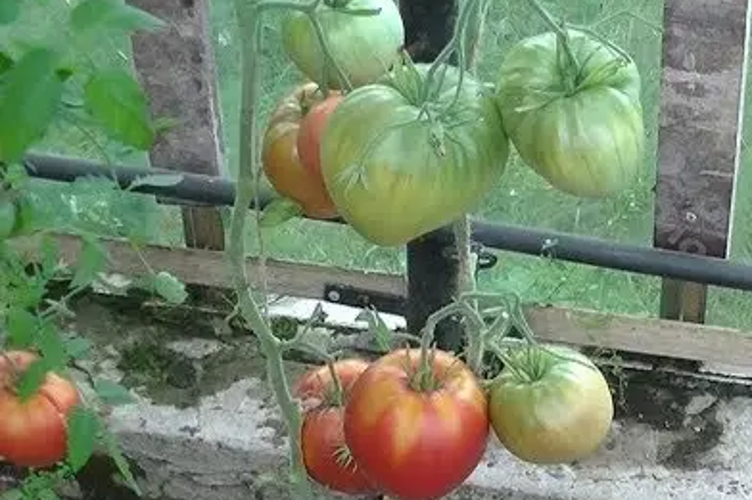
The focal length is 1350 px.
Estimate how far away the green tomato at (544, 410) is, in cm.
93.1
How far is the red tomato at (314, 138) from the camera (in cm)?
90.4
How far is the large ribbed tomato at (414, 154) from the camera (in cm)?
76.9
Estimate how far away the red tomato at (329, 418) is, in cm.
106.8
